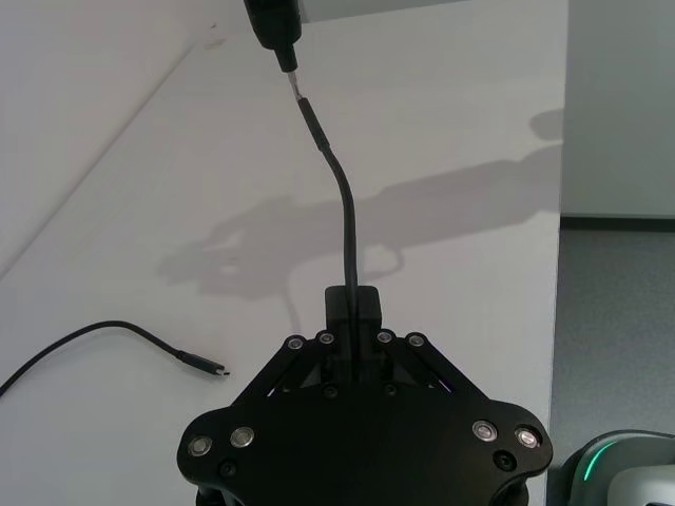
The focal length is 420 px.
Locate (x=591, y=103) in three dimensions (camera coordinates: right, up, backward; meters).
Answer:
(0.595, 0.353, -0.959)

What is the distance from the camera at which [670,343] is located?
0.98 meters

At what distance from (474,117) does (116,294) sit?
1.245 ft

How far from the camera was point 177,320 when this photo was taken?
307 millimetres

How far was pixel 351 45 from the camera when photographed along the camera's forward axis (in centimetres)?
60.5

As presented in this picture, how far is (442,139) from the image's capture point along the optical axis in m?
0.41

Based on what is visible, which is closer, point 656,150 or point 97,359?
point 97,359

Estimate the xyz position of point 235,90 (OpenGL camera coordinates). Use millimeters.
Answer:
(-138, 226, -568)

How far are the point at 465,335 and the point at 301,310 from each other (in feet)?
0.37

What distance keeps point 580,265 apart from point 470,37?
0.87 meters

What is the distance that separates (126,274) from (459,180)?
11.85 inches

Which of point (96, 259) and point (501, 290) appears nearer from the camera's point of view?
point (501, 290)

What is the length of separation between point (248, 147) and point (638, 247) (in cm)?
120.2

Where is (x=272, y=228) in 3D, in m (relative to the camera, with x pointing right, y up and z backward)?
(-0.055, 0.023, -0.360)

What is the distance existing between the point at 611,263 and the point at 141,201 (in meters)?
1.22

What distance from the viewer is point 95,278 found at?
35.8 centimetres

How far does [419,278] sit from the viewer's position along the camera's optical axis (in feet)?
1.00

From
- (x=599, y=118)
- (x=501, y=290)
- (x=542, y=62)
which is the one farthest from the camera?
(x=599, y=118)

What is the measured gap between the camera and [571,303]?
1.09 meters

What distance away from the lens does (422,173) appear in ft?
1.26

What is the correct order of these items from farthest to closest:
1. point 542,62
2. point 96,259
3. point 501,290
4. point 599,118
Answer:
point 599,118 > point 542,62 > point 96,259 > point 501,290

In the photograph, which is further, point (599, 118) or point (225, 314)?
point (599, 118)

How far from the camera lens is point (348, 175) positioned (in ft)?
1.30
